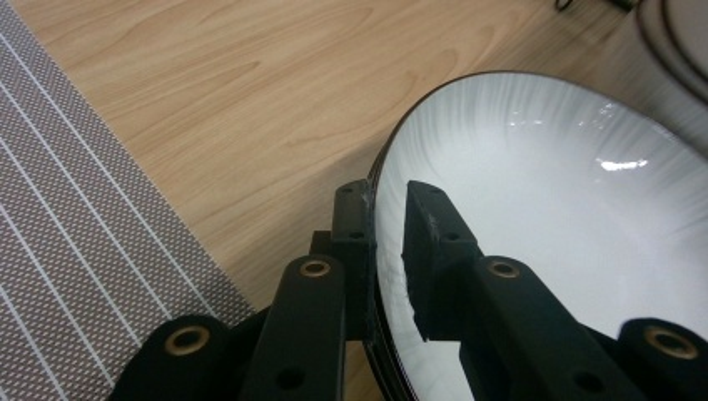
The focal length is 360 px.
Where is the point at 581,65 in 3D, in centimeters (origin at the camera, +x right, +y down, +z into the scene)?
(16.8, -10.0, 26.6)

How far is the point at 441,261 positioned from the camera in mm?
76

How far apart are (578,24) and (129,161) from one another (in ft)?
1.108

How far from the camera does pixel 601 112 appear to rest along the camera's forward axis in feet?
0.577

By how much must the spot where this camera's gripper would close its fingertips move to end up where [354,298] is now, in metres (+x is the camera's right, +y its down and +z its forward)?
(-0.009, 0.013, -0.036)

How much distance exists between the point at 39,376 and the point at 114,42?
169 millimetres

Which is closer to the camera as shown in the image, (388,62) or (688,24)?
(688,24)

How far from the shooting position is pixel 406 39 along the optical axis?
0.803 ft

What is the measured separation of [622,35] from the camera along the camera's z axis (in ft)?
0.637

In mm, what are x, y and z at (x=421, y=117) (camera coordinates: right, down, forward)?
(30, -37, 162)

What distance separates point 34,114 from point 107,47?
0.054m

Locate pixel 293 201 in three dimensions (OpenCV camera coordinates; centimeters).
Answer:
(-2.9, 0.0, 17.0)

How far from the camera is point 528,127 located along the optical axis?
18.6 cm

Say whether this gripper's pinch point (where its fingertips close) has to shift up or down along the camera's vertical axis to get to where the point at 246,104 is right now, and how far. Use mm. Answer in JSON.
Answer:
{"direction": "up", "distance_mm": 59}

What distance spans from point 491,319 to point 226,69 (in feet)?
0.644

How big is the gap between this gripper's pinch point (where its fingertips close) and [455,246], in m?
0.039

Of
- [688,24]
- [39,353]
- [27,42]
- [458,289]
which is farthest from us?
[27,42]

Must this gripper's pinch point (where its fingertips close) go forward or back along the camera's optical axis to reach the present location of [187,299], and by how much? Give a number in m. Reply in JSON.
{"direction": "forward", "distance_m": 0.027}

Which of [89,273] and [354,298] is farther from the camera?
[89,273]

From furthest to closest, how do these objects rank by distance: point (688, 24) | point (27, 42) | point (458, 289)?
point (27, 42) > point (688, 24) > point (458, 289)

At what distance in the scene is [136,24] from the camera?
8.24 inches

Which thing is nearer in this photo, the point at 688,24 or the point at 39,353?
the point at 39,353

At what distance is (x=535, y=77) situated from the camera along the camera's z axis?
175mm

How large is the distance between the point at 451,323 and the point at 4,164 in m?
0.193

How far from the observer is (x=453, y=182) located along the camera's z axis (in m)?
0.181

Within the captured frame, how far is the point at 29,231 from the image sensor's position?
14.3 cm

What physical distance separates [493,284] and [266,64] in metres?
0.189
